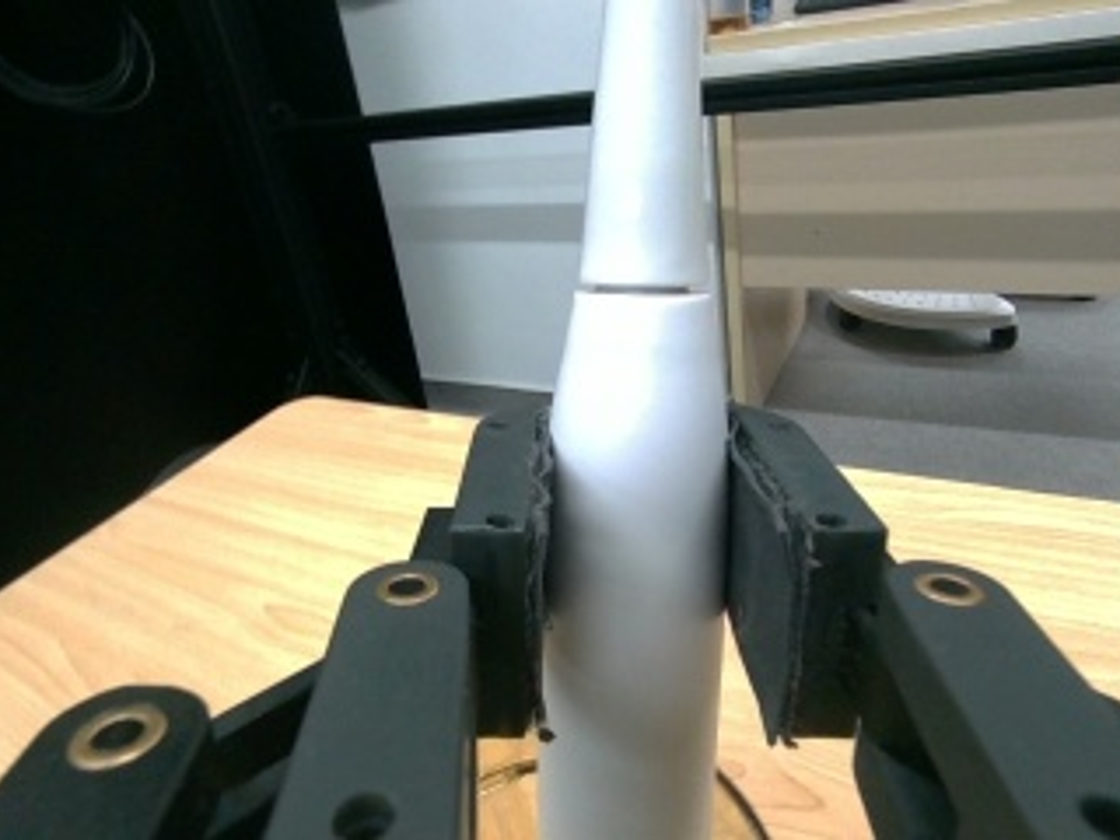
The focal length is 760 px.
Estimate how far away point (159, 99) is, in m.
1.256
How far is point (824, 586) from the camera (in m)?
0.074
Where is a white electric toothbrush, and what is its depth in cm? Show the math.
Pixel: (638, 456)
Opposite edges: (549, 418), (724, 422)
Size in the image = √((724 - 549)² + (422 - 418)²) = 175 px
Actual size ≈ 2.2 cm
Distance = focal length · actual size / size in the image = 760 · 2.2 / 175 = 9.6 cm
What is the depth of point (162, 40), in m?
1.250
